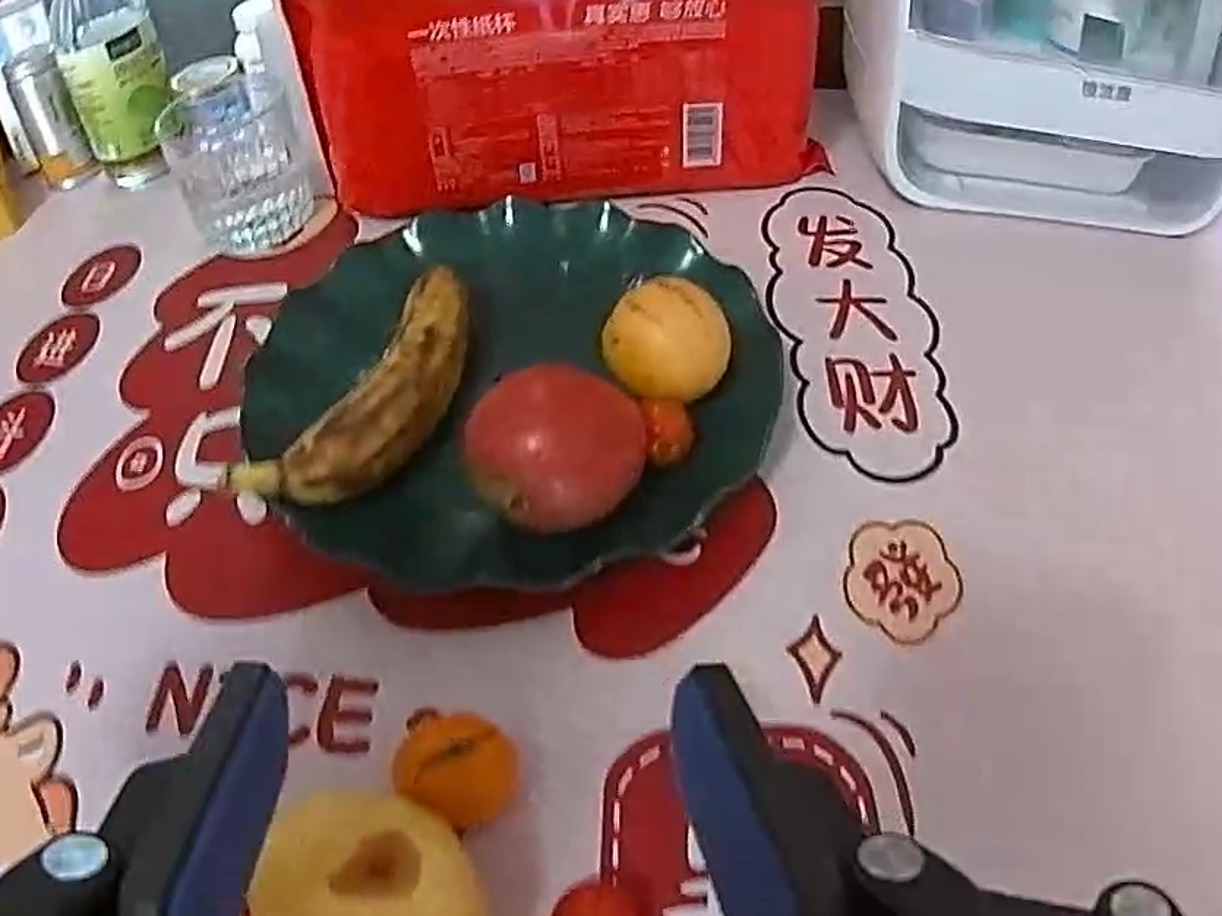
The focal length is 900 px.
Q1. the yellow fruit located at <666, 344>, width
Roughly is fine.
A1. 53 millimetres.

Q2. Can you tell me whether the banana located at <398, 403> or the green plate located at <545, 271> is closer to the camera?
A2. The banana.

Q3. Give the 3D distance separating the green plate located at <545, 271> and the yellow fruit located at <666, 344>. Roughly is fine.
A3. 115 millimetres.

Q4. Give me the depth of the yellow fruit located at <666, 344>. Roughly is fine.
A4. 350 millimetres.

